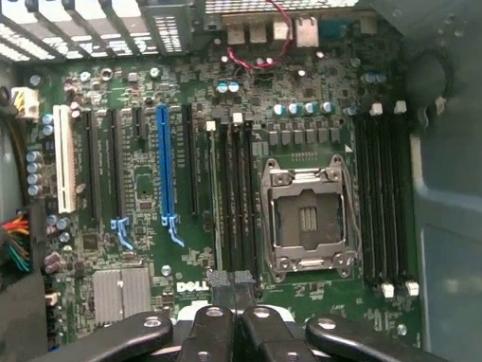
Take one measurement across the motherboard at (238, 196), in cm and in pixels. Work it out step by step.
Actual size: about 30.5 cm
Endpoints: (46, 211), (409, 184)
Apparent size = sqrt((409 - 46)^2 + (211 - 184)^2) = 364 px
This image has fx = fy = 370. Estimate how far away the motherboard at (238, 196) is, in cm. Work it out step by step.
Depth = focal length * actual size / apparent size = 370 * 30.5 / 364 = 31.0 cm
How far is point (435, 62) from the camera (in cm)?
27.4
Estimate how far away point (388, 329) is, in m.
0.313
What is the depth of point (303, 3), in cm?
26.9
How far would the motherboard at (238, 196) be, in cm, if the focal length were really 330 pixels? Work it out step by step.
Depth = focal length * actual size / apparent size = 330 * 30.5 / 364 = 27.7 cm
